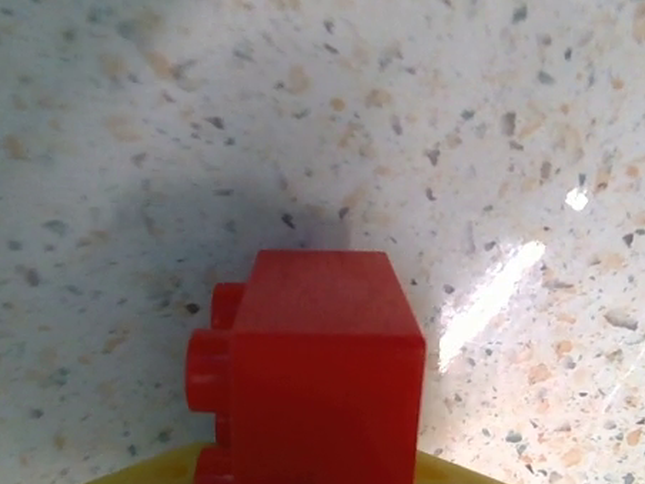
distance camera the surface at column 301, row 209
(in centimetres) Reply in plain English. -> Seen from the camera, the surface at column 301, row 209 lies at a depth of 9.0 cm.
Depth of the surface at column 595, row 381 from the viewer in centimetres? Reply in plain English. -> The surface at column 595, row 381 sits 10.0 cm from the camera.
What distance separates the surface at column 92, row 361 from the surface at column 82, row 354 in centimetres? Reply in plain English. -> The estimated distance from the surface at column 82, row 354 to the surface at column 92, row 361 is 0.2 cm.
